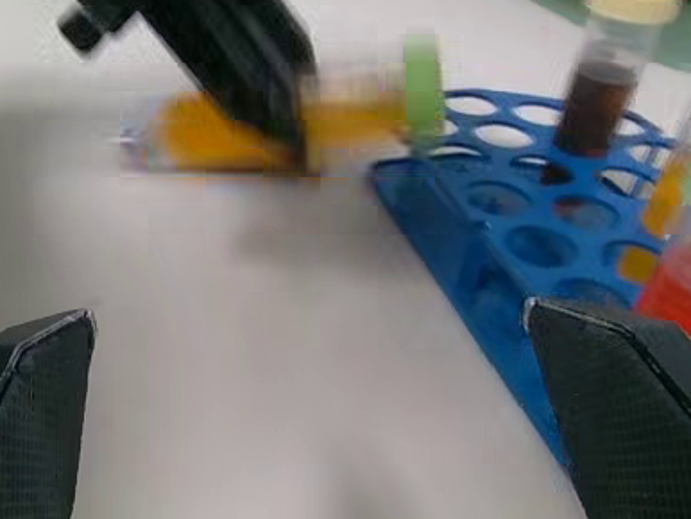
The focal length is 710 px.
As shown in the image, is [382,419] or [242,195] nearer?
[382,419]

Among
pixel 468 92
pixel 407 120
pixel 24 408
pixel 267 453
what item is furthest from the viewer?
pixel 468 92

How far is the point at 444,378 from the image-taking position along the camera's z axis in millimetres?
271

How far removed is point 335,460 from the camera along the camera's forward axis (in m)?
0.231

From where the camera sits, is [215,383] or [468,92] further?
[468,92]

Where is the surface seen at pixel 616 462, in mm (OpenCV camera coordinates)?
(31, 23, 83)

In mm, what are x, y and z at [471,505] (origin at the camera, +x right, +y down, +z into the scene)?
(40, 78, 224)

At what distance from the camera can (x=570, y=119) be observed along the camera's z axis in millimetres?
331

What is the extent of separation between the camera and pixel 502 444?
0.814ft

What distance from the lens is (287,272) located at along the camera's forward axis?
0.310m

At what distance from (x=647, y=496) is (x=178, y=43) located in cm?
22.0

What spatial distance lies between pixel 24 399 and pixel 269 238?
0.852 ft

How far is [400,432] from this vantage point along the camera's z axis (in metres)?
0.244

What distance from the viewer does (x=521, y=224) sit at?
0.931 feet

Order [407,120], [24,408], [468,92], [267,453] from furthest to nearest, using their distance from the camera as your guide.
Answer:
[468,92]
[407,120]
[267,453]
[24,408]

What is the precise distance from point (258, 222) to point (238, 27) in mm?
107

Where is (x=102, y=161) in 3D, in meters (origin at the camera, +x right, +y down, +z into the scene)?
(-0.128, -0.052, 0.367)

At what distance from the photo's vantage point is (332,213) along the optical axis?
13.92 inches

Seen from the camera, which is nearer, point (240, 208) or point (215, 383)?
point (215, 383)

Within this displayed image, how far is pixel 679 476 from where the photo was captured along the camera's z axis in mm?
72

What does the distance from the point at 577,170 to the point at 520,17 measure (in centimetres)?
35.2

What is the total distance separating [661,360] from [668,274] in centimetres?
13.6

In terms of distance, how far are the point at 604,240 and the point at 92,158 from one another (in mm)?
252
